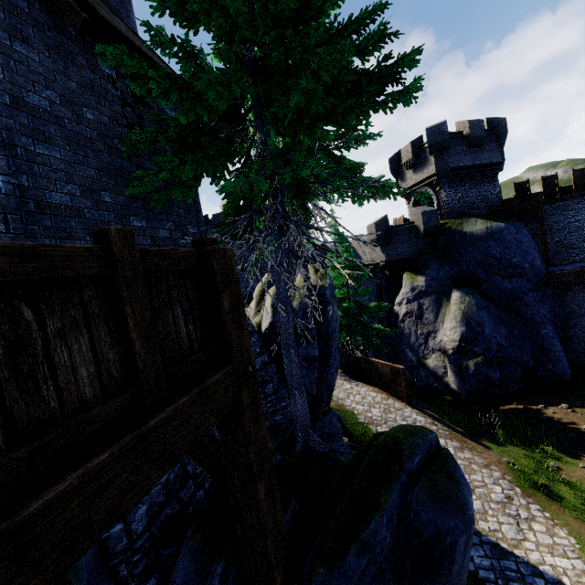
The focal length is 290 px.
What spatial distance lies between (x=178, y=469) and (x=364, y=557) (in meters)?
3.51

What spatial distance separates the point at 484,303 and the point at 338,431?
16026 millimetres

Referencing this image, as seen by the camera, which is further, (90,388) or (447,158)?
(447,158)

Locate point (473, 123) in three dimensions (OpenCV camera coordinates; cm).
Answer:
(1303, -1217, 2111)

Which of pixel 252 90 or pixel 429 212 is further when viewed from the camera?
pixel 429 212

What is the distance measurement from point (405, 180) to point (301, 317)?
2179 centimetres

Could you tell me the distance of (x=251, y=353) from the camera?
2.82m

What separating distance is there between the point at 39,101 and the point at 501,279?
22.1m

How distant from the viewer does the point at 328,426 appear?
5.49m

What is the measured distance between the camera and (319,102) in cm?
425

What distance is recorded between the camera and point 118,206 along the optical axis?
562 centimetres

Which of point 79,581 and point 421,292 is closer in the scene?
point 79,581

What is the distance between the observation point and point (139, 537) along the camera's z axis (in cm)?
421

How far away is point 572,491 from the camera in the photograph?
9.73m

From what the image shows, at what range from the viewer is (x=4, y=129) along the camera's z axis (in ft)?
13.2

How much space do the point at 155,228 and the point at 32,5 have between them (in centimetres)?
380

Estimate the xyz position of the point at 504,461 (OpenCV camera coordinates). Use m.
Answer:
(8.15, 6.50, 11.27)

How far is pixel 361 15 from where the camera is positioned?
366 centimetres

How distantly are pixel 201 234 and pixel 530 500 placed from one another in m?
13.4

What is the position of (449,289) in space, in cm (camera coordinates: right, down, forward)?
(1027, -21, 1917)

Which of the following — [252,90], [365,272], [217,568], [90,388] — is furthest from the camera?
[365,272]

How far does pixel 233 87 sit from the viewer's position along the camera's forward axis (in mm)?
4496

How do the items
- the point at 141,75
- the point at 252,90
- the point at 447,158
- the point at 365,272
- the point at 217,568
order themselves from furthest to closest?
the point at 447,158 → the point at 365,272 → the point at 252,90 → the point at 141,75 → the point at 217,568
